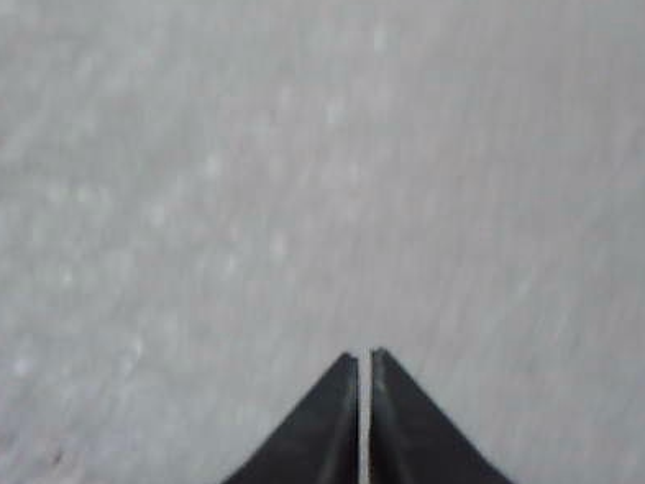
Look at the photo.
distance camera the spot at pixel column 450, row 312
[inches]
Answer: 14.1
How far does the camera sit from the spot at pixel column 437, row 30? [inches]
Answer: 21.2
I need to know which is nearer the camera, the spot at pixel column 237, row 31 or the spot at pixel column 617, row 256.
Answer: spot at pixel column 617, row 256
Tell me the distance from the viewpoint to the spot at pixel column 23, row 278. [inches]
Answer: 15.7
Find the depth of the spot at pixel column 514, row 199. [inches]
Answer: 16.0
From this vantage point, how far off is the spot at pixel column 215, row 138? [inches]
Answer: 18.4
